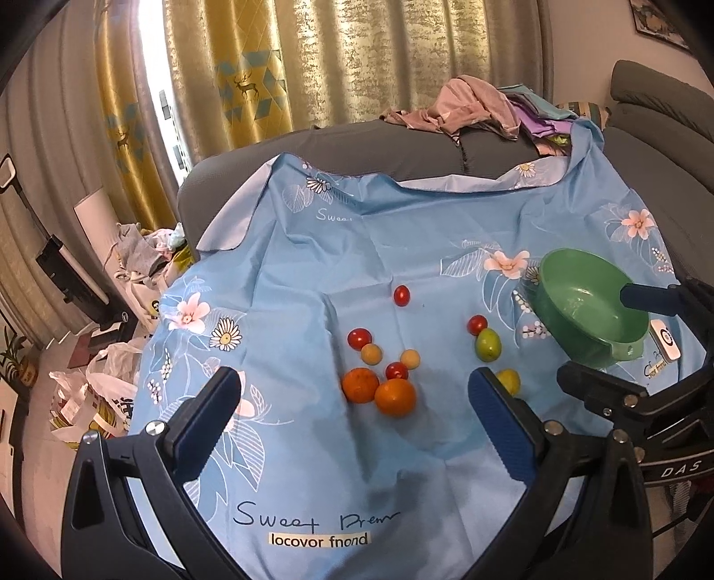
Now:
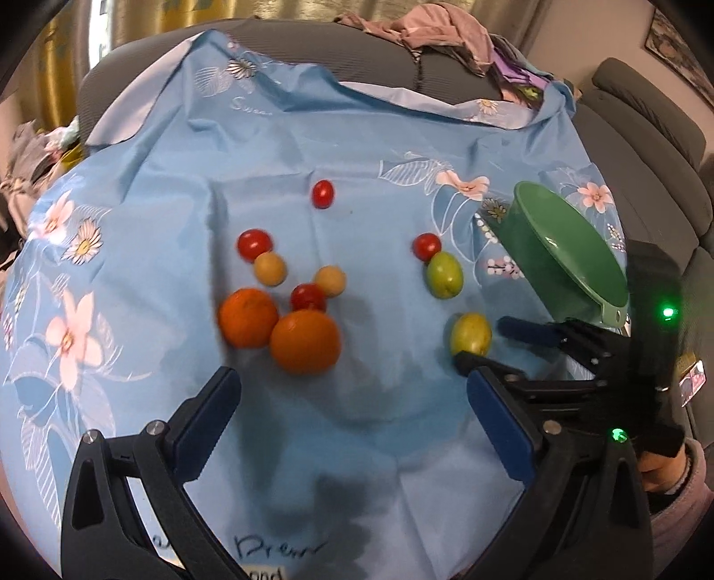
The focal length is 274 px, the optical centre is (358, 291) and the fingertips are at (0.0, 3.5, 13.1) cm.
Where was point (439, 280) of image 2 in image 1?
[484, 349]
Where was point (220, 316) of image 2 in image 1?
[342, 384]
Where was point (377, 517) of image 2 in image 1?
[434, 505]
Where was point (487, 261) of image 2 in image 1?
[522, 328]
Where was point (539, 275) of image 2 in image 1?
[561, 331]
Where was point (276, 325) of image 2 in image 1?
[377, 388]
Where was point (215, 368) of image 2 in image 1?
[340, 415]
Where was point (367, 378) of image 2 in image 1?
[435, 418]
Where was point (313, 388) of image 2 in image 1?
[399, 424]
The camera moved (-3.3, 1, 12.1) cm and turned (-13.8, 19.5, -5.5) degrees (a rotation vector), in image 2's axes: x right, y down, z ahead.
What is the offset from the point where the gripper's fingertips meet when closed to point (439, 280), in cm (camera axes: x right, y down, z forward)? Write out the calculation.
Same point in image 1: (484, 349)
Lens distortion: too large to triangulate
Depth ≈ 23.1 cm
Right of the camera ≈ 7.1 cm
Down from the camera ≈ -1.0 cm
From the fingertips = (right, down, depth) - fingertips = (7.1, -1.0, 23.1) - (0.0, 3.5, 13.1) = (7.1, -4.5, 10.0) cm
Would closing now pinch that exact spot? no
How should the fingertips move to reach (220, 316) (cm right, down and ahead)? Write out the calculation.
Same point in image 1: (342, 384)
Lens distortion: too large to triangulate
Depth ≈ 16.3 cm
Right of the camera ≈ -9.0 cm
Down from the camera ≈ 1.6 cm
From the fingertips = (right, down, depth) - fingertips = (-9.0, 1.6, 16.3) - (0.0, 3.5, 13.1) = (-9.0, -1.9, 3.2) cm
Would closing now pinch that exact spot? no
